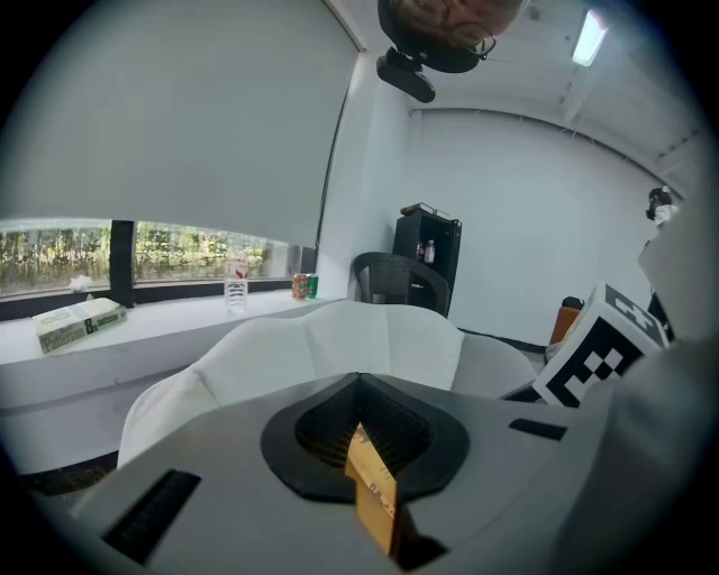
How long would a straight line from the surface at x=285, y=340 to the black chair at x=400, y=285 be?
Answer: approximately 856mm
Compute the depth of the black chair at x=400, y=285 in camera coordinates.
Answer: approximately 1081mm
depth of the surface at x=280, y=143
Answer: approximately 622mm
